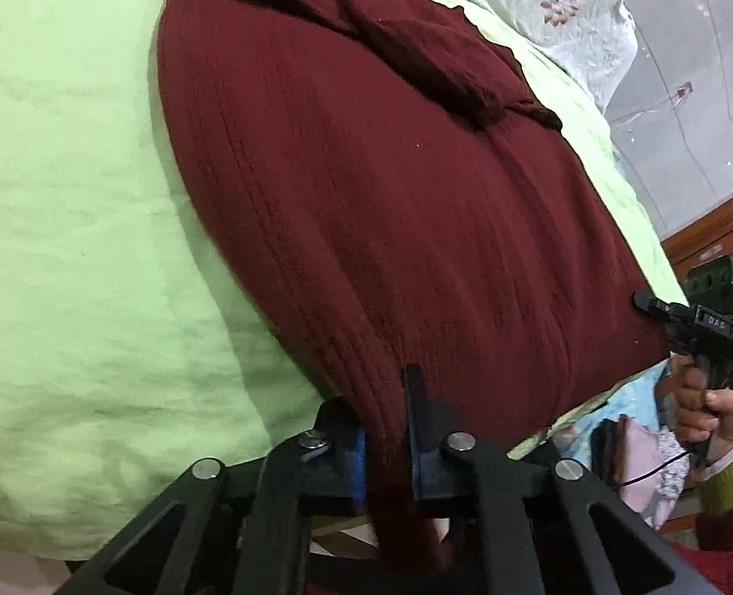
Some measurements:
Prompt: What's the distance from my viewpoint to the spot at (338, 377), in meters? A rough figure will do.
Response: 0.10 metres

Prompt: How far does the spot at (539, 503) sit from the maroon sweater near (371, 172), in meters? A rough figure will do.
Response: 0.14 metres

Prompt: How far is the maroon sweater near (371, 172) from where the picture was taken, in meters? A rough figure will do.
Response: 0.15 metres

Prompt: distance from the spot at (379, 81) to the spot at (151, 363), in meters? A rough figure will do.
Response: 0.21 metres

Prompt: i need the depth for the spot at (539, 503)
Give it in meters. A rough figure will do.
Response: 0.06 metres

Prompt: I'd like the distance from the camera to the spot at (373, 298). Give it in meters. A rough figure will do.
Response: 0.14 metres

